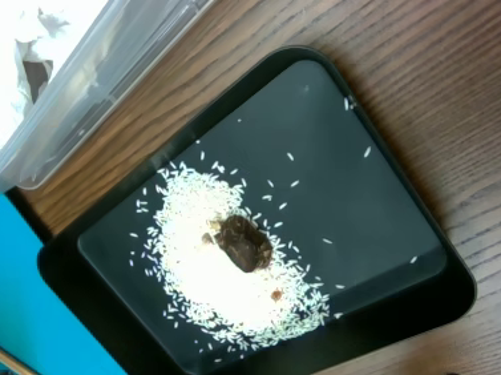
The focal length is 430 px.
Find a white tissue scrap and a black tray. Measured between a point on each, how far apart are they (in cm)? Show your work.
White tissue scrap: at (13, 32), depth ≈ 26.1 cm
Black tray: at (286, 112), depth ≈ 26.8 cm
Difference across the image ≈ 17.3 cm
Depth difference = 26.8 - 26.1 = 0.7 cm
Straight-line distance = sqrt(difference across the image^2 + depth difference^2) = sqrt(17.3^2 + 0.7^2) = 17.3 cm
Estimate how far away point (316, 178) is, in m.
0.28
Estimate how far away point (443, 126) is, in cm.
24.7
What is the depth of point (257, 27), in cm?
25.4
